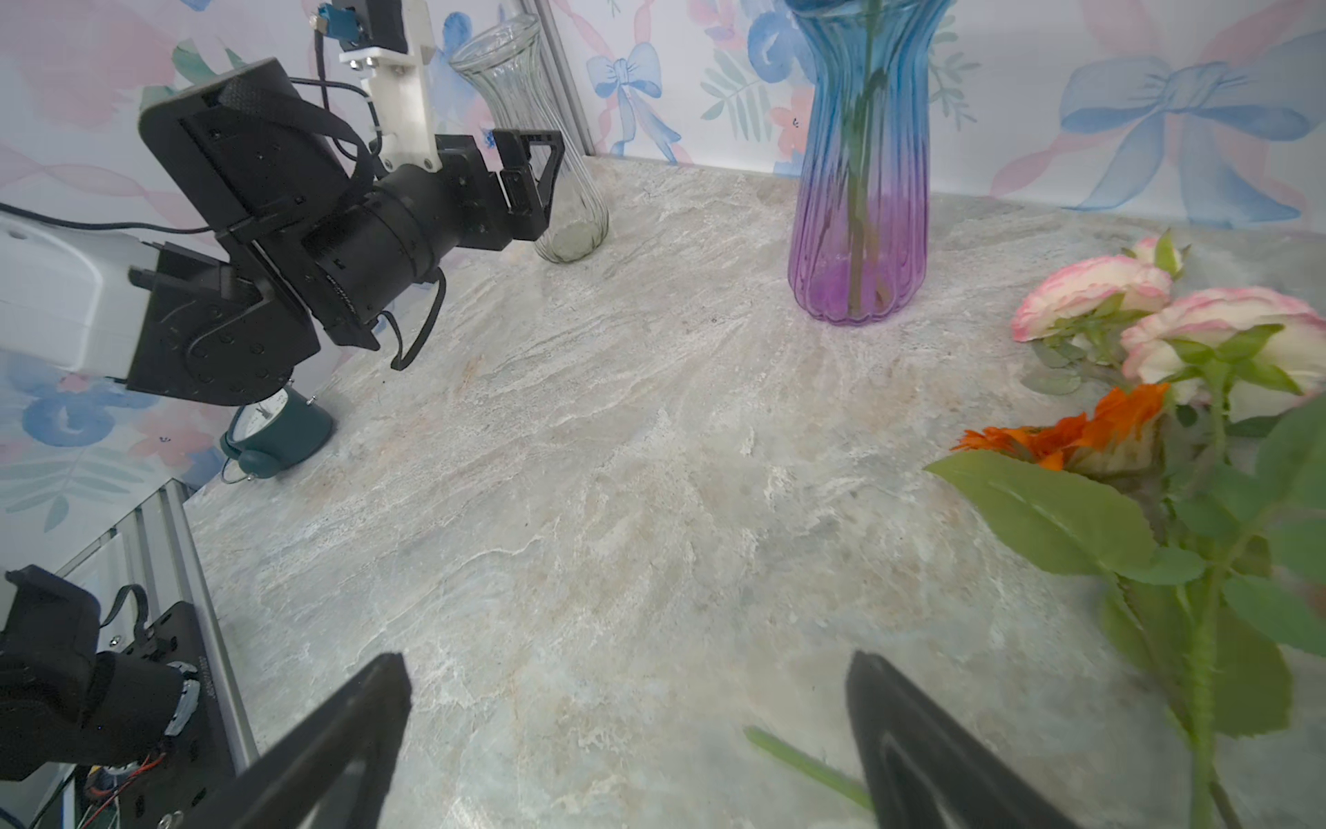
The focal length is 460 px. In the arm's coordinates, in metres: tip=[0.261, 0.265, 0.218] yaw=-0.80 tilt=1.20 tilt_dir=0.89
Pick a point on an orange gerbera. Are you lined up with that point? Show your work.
Orange gerbera: at (1102, 444)
Going straight down, the gripper lands at: (733, 781)
Offset right in the image ≈ 0.205 m
Offset up in the image ≈ 0.113 m
Image right, in the arm's axes = (cos(yaw), sin(yaw)) = (cos(-0.80), sin(-0.80)) = (0.697, -0.717)
Image up, in the arm's axes = (-sin(yaw), cos(yaw)) = (0.717, 0.697)
Move = offset right * image right + offset up * image up = 0.205 * (0.697, -0.717) + 0.113 * (0.717, 0.697) = (0.224, -0.068) m
New position = tip + move = (0.261, 0.265) + (0.224, -0.068) = (0.485, 0.197) m
Distance to move = sqrt(0.224^2 + (-0.068)^2) = 0.234 m
Lined up (within 0.02 m)? 0.234 >= 0.02, so no
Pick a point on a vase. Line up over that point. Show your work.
Vase: at (863, 199)
Going straight down, the gripper lands at: (733, 781)
Offset right in the image ≈ 0.150 m
Offset up in the image ≈ 0.296 m
Image right, in the arm's axes = (cos(yaw), sin(yaw)) = (cos(-0.80), sin(-0.80)) = (0.697, -0.717)
Image up, in the arm's axes = (-sin(yaw), cos(yaw)) = (0.717, 0.697)
Move = offset right * image right + offset up * image up = 0.150 * (0.697, -0.717) + 0.296 * (0.717, 0.697) = (0.317, 0.099) m
New position = tip + move = (0.261, 0.265) + (0.317, 0.099) = (0.578, 0.364) m
Distance to move = sqrt(0.317^2 + 0.099^2) = 0.332 m
Lined up to begin with (within 0.02 m)? 0.332 >= 0.02, so no
